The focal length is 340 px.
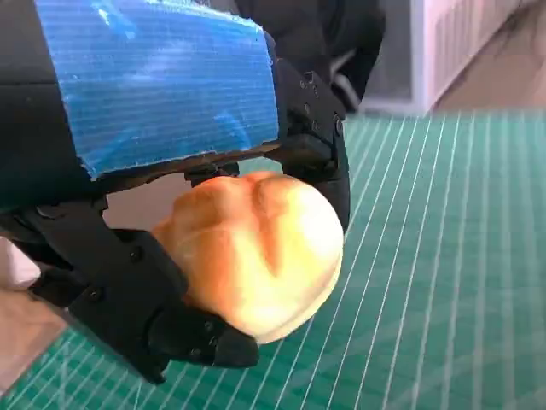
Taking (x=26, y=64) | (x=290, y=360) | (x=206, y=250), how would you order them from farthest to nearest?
(x=290, y=360), (x=206, y=250), (x=26, y=64)

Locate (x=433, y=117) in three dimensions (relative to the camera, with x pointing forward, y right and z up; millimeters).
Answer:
(276, 134, 74)

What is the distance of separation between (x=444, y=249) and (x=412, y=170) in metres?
0.075

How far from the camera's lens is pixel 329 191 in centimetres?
13.0

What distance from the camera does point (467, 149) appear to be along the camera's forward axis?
0.232 m

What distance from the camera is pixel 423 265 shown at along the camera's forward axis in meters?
0.169

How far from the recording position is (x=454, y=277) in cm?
15.9

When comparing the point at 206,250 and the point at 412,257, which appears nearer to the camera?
the point at 206,250

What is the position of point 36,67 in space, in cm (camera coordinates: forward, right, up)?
(5.0, -3.6, 2.1)

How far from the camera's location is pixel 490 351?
13.0 centimetres

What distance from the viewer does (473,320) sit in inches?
5.55

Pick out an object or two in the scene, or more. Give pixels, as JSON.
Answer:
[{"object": "bread roll", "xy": [256, 256]}]

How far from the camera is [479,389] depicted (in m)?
0.122

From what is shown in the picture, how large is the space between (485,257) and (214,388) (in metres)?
0.142

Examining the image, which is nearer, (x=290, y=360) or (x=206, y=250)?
(x=206, y=250)

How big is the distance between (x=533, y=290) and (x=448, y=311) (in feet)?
0.122

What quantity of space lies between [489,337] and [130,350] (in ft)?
0.443

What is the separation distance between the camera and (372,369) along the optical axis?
5.37 inches
